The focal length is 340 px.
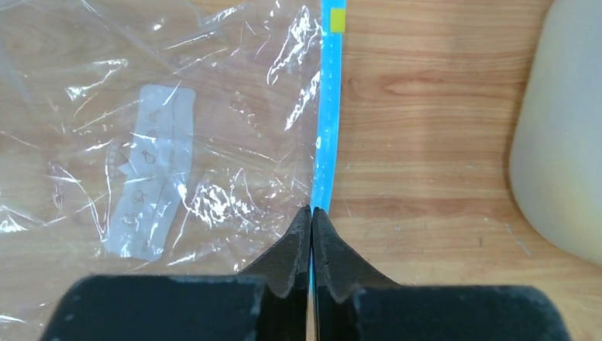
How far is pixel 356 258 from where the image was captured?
0.306 ft

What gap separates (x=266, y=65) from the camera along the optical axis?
0.250 metres

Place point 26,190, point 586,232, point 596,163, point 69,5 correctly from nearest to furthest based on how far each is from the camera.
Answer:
point 596,163 → point 586,232 → point 26,190 → point 69,5

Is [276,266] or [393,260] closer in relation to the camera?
[276,266]

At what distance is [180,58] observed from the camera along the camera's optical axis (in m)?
0.248

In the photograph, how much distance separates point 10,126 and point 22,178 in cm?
3.7

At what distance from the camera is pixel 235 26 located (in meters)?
0.254

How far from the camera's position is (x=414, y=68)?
0.256 metres

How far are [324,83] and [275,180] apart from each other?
0.074m

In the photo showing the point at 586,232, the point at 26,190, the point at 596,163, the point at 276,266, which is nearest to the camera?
the point at 276,266

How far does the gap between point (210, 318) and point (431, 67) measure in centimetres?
26.8

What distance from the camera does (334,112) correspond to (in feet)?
0.711

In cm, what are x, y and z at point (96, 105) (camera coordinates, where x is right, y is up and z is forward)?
(-14.3, 4.5, 23.9)

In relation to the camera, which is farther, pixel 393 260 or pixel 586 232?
pixel 393 260

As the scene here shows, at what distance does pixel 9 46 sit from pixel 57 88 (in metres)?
0.045

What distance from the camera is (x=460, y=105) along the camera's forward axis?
254mm

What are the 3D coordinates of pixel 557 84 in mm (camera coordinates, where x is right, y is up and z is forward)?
(157, 53, 197)

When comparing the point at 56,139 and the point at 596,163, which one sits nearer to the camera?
the point at 596,163

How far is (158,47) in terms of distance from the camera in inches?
9.78

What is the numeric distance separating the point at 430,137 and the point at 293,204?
0.115m

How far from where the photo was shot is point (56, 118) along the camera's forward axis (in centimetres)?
23.6

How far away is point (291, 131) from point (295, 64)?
5.1 cm

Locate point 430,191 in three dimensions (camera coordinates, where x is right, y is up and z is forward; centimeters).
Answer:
(9.5, -1.6, 24.2)
